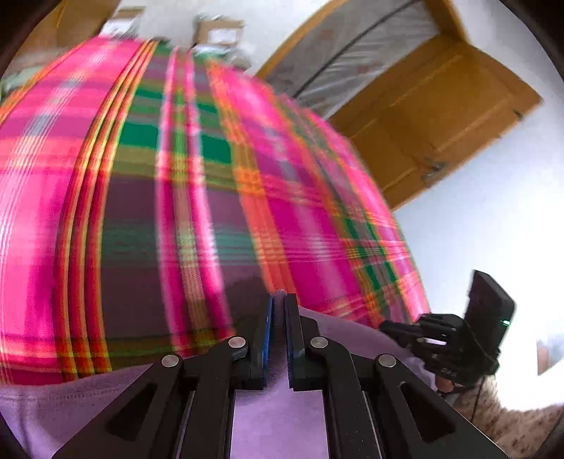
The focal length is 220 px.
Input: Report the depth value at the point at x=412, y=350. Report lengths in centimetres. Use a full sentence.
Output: In camera coordinates, the point at x=412, y=350 has a depth of 18.2 cm.
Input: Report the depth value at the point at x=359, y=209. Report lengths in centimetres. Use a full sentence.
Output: In camera coordinates, the point at x=359, y=209 has a depth of 36.1 cm.
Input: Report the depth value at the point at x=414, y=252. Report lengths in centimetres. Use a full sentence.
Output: In camera coordinates, the point at x=414, y=252 has a depth of 122.3 cm.
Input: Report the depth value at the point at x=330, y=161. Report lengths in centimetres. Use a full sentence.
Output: In camera coordinates, the point at x=330, y=161 has a depth of 38.7 cm.
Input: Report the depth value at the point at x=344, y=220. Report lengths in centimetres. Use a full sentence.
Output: In camera coordinates, the point at x=344, y=220 has a depth of 29.8 cm.
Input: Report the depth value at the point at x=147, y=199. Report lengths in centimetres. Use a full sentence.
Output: In camera coordinates, the point at x=147, y=199 has a depth of 12.5 cm.
